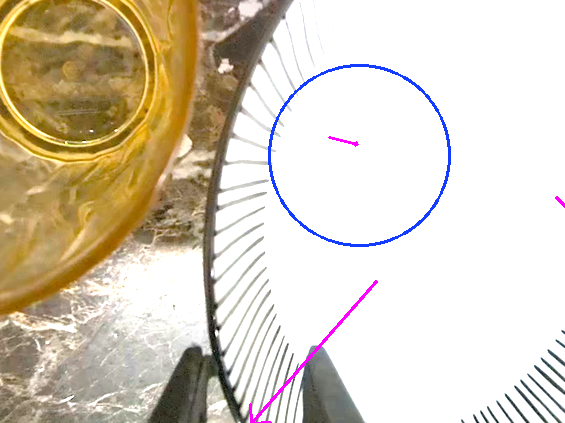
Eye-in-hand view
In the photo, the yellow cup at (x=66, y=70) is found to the left of the gripper.
